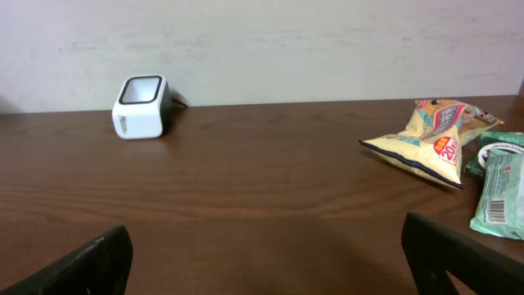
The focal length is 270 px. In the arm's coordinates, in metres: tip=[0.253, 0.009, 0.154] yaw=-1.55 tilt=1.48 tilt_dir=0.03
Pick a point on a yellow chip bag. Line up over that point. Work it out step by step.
Yellow chip bag: pixel (422, 150)
Going straight down, the gripper lands: below the picture
Offset right in the picture ~ 0.204 m
Offset up in the picture ~ 0.229 m
Picture right, in the arm's axes = (cos(yaw), sin(yaw)) = (cos(-1.55), sin(-1.55)) = (0.021, -1.000)
Picture up, in the arm's axes = (-sin(yaw), cos(yaw)) = (1.000, 0.021)
Move = offset right * picture right + offset up * picture up = 0.204 * (0.021, -1.000) + 0.229 * (1.000, 0.021) = (0.233, -0.199) m
New position = tip + move = (0.253, 0.009) + (0.233, -0.199) = (0.486, -0.190) m
Length of the move = sqrt(0.233**2 + (-0.199)**2) = 0.306 m
Already lined up (within 0.02 m)? 0.306 >= 0.02, so no
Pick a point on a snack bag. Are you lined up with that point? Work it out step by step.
Snack bag: pixel (497, 220)
Going straight down, the gripper lands: below the picture
Offset right in the picture ~ 0.243 m
Offset up in the picture ~ 0.139 m
Picture right, in the arm's axes = (cos(yaw), sin(yaw)) = (cos(-1.55), sin(-1.55)) = (0.021, -1.000)
Picture up, in the arm's axes = (-sin(yaw), cos(yaw)) = (1.000, 0.021)
Move = offset right * picture right + offset up * picture up = 0.243 * (0.021, -1.000) + 0.139 * (1.000, 0.021) = (0.144, -0.240) m
New position = tip + move = (0.253, 0.009) + (0.144, -0.240) = (0.397, -0.231) m
Length of the move = sqrt(0.144**2 + (-0.240)**2) = 0.280 m
Lined up (within 0.02 m)? 0.280 >= 0.02, so no
